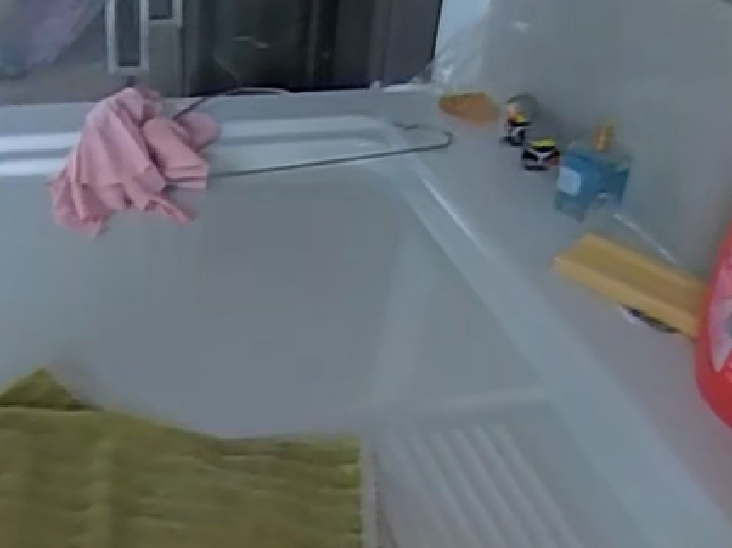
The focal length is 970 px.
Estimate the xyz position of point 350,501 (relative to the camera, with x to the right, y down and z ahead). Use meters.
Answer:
(-0.009, 0.132, 0.576)

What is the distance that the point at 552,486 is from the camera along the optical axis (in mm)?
615

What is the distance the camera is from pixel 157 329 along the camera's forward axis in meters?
1.00

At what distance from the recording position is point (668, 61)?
0.98 meters

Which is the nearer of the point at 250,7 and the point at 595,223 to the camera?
the point at 595,223

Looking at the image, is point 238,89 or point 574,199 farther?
point 238,89

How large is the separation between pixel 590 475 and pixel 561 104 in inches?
19.72

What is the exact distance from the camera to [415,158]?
0.90 m

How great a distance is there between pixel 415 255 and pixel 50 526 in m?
0.49

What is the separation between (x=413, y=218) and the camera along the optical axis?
0.89 m

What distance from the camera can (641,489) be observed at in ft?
2.06

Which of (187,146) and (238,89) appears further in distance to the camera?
(238,89)

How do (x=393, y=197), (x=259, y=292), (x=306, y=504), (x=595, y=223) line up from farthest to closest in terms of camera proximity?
(x=259, y=292) > (x=393, y=197) > (x=595, y=223) > (x=306, y=504)

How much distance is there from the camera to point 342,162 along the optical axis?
89.7 cm

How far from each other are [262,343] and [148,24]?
0.34m

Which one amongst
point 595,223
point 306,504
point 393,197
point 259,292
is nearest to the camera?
point 306,504

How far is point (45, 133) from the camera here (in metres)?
0.86

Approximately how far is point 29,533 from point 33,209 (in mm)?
482

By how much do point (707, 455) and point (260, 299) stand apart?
489 mm

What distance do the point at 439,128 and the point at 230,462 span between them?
0.46 metres

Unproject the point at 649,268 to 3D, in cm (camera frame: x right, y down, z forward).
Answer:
(21.5, -0.4, 73.3)

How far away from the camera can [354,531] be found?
0.56 meters

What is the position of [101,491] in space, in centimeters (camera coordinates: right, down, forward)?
(-14.6, 11.9, 54.6)
